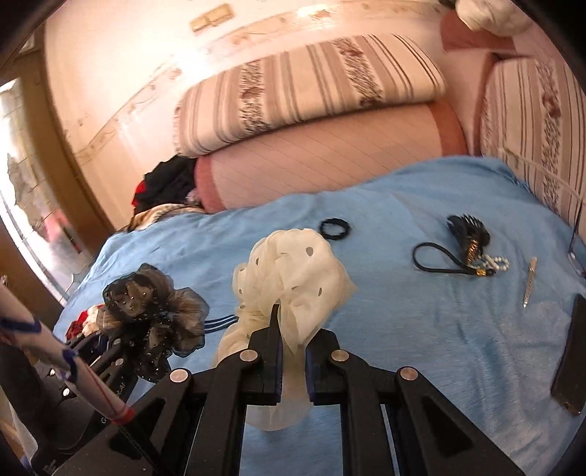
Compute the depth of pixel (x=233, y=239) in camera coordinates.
Approx. 18.1 inches.
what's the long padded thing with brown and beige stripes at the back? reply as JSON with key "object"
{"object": "cushion"}
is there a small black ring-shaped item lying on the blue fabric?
Yes, a small black ring-shaped item is lying on the blue fabric.
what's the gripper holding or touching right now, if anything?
It's at a crumpled, thin cream-colored piece of material, which looks to be held between its fingers.
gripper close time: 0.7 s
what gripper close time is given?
The gripper close time is 0.7 s.
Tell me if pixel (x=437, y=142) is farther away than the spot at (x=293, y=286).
Yes.
